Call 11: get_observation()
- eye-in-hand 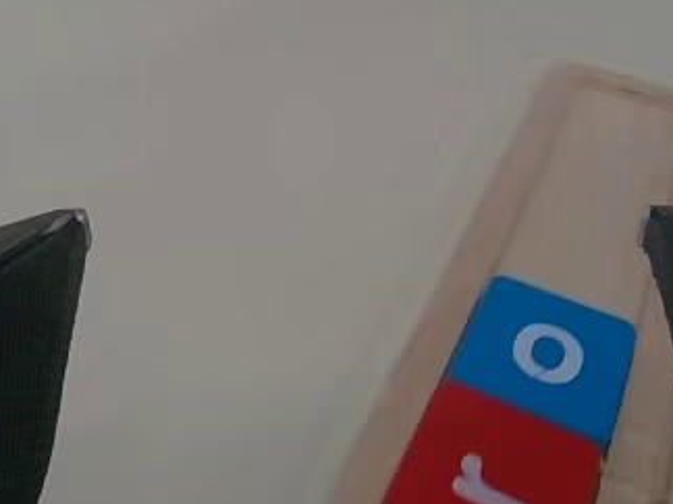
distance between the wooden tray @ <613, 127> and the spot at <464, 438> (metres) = 0.122
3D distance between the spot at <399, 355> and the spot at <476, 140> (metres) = 0.078
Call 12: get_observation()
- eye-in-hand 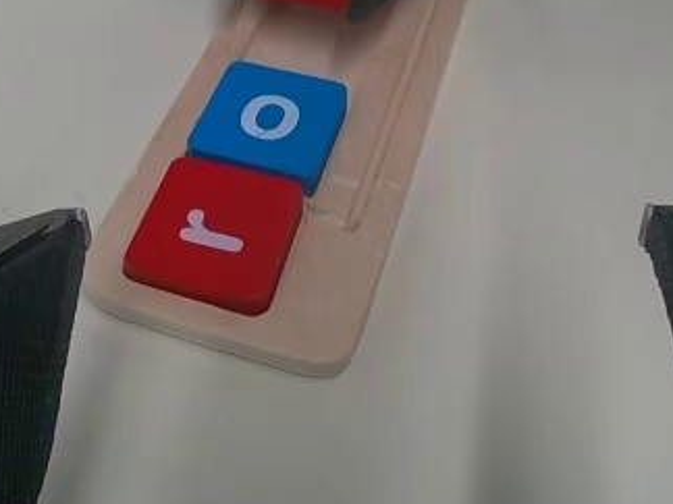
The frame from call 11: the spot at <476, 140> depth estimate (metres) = 0.230
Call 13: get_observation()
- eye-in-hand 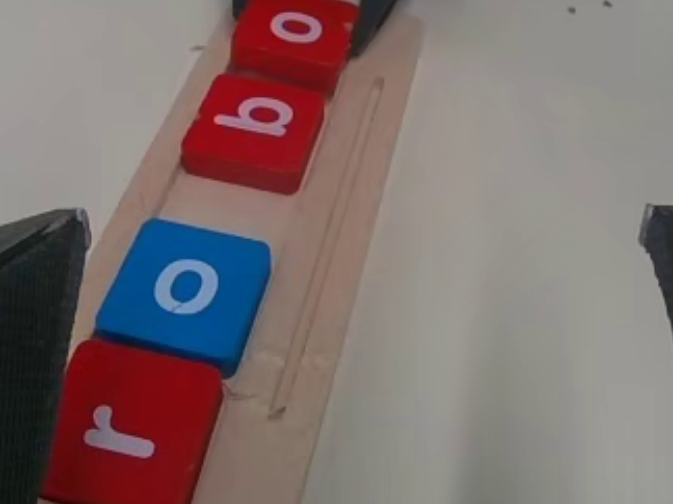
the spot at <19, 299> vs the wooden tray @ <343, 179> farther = wooden tray @ <343, 179>
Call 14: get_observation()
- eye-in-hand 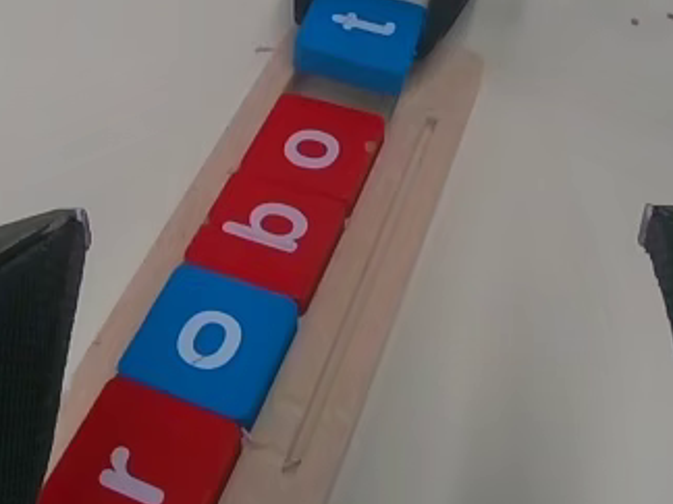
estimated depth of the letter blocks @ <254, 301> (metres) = 0.183
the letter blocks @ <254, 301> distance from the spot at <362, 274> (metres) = 0.028
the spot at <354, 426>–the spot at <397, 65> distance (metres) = 0.095
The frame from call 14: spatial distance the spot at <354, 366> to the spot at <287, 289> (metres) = 0.022
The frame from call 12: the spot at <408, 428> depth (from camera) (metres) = 0.160
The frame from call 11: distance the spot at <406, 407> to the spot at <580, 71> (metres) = 0.138
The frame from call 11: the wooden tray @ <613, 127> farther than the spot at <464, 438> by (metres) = 0.082
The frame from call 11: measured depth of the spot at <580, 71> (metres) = 0.256
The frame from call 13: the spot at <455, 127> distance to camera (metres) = 0.226
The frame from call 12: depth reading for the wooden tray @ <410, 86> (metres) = 0.204
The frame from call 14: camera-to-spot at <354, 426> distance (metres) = 0.175
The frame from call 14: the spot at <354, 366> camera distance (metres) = 0.182
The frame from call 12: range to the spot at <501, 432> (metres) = 0.161
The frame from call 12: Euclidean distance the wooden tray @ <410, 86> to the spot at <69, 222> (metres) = 0.123
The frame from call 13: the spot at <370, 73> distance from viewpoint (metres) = 0.232
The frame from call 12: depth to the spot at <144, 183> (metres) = 0.186
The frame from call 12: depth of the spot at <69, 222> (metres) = 0.099
